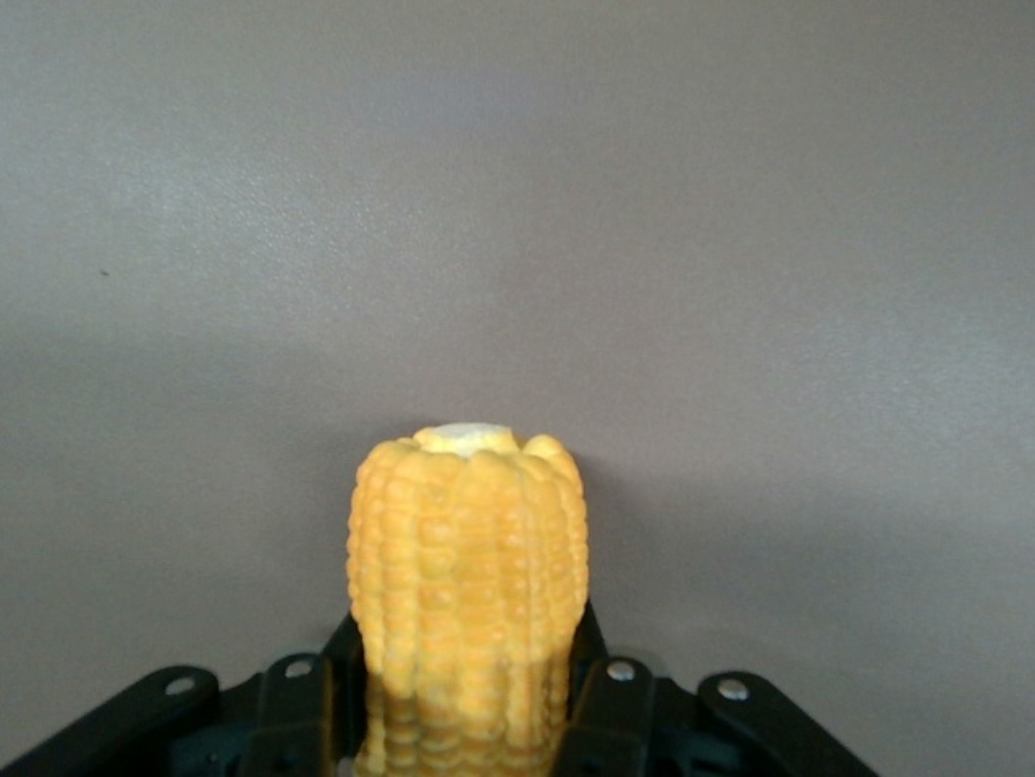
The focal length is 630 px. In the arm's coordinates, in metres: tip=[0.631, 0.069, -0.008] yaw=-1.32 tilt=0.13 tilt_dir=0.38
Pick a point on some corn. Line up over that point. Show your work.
Corn: pixel (469, 551)
Where the gripper would land: (480, 619)
Gap right in the picture ~ 0.002 m
Gap up in the picture ~ 0.029 m
Picture right, in the arm's axes = (cos(yaw), sin(yaw)) = (cos(-1.32), sin(-1.32)) = (0.248, -0.969)
Picture up, in the arm's axes = (-sin(yaw), cos(yaw)) = (0.969, 0.248)
Move = gap right * picture right + gap up * picture up = 0.002 * (0.248, -0.969) + 0.029 * (0.969, 0.248) = (0.029, 0.005) m
Goal = tip + move = (0.631, 0.069) + (0.029, 0.005) = (0.660, 0.074) m
Length of the move = sqrt(0.029**2 + 0.005**2) = 0.029 m
Lined up before the move (within 0.02 m)? 0.029 >= 0.02, so no
